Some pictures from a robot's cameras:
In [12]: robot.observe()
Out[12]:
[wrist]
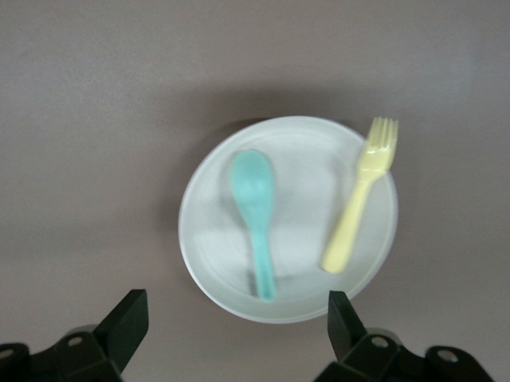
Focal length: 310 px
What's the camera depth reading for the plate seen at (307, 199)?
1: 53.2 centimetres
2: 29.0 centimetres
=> 2: 29.0 centimetres
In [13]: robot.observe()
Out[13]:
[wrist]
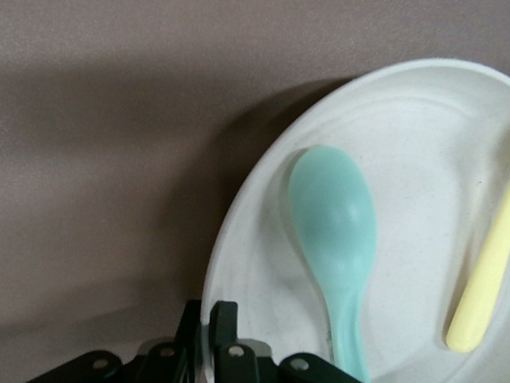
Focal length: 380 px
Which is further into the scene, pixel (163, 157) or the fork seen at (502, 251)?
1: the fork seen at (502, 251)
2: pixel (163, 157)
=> 1: the fork seen at (502, 251)
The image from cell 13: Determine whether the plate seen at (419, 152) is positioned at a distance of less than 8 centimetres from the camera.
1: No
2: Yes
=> 1: No
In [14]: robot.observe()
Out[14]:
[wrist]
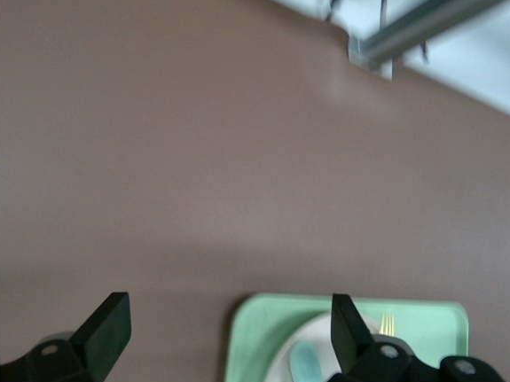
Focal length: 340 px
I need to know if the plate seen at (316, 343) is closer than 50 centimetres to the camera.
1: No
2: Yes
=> 2: Yes
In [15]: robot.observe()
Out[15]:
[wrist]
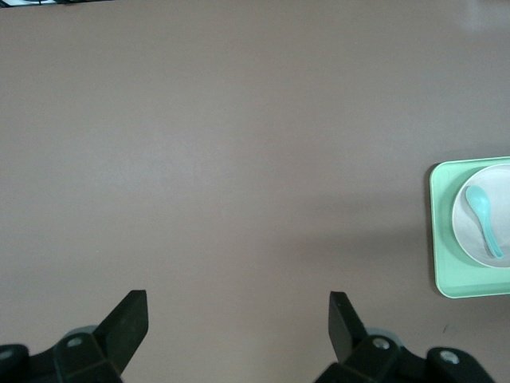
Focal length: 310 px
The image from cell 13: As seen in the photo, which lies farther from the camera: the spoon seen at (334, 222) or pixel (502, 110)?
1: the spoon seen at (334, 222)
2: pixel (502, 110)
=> 2: pixel (502, 110)
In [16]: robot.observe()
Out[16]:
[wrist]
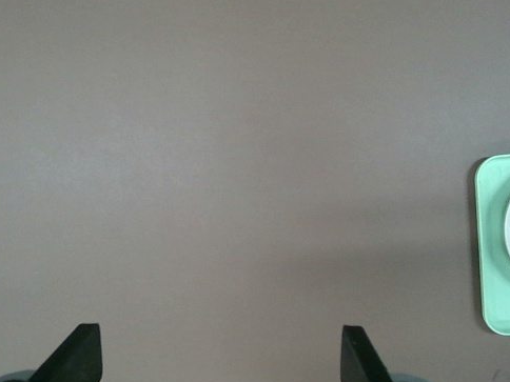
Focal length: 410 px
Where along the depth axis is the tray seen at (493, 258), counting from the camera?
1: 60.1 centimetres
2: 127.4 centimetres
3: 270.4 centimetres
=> 1: 60.1 centimetres
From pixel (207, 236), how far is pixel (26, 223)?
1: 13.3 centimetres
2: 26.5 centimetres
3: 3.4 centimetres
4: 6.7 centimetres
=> 2: 26.5 centimetres
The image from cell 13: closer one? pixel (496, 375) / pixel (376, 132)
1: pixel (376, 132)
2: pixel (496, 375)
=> 1: pixel (376, 132)
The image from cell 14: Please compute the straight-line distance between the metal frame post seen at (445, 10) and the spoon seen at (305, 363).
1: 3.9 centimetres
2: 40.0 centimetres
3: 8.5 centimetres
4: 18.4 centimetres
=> 2: 40.0 centimetres
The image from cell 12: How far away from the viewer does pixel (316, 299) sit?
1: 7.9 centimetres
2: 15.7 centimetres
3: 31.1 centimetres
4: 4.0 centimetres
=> 3: 31.1 centimetres
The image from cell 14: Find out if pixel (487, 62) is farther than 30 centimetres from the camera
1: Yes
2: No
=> 1: Yes
